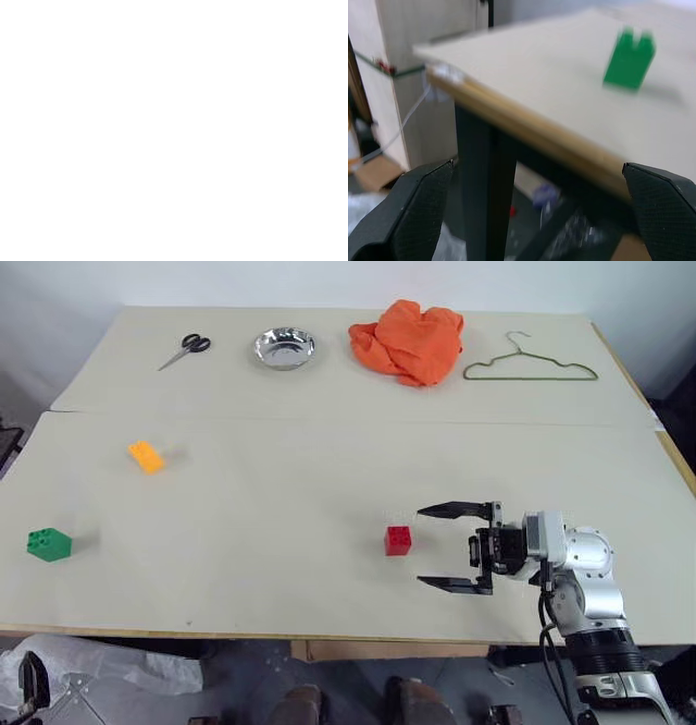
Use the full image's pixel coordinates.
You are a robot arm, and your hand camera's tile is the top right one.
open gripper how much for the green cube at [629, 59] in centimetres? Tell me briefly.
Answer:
Around 3.3 centimetres, I'd say.
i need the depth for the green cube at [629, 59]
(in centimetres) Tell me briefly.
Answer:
It's 22.3 centimetres away.
